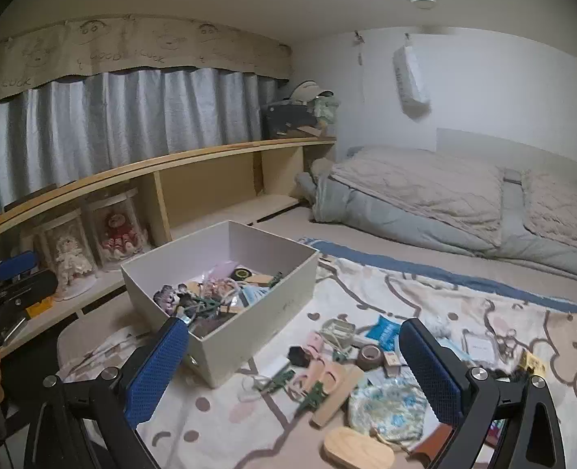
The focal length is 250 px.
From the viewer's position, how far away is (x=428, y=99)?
882 mm

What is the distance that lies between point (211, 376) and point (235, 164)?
97.9 centimetres

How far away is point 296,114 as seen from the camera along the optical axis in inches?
45.67

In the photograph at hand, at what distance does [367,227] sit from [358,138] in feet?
2.065

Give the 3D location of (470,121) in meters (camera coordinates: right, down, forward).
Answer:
(0.834, -0.536, 0.846)

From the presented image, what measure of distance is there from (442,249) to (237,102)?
1093 mm

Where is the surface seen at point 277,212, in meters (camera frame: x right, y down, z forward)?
(-0.048, -0.092, 1.068)

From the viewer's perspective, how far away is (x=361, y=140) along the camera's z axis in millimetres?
1231

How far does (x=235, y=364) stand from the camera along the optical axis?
33.8 cm

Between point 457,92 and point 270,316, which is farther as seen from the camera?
point 457,92

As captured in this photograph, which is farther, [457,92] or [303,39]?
[303,39]

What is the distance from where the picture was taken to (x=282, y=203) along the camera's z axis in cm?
110.5

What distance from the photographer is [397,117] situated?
1.065m

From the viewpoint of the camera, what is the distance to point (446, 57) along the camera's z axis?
0.786 meters

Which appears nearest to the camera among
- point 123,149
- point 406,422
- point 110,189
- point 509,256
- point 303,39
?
point 406,422

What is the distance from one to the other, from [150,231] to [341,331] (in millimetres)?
646

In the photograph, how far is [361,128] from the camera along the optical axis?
1.204m

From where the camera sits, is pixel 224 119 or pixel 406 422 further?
pixel 224 119

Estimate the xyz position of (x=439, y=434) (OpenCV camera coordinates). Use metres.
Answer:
(0.184, 0.240, 0.188)

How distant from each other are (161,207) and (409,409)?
2.304 ft

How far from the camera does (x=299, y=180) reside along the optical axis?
106.6cm

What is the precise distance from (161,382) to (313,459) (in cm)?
25.4

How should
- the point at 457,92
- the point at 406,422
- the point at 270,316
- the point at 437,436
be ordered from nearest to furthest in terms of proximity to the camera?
the point at 437,436, the point at 406,422, the point at 270,316, the point at 457,92
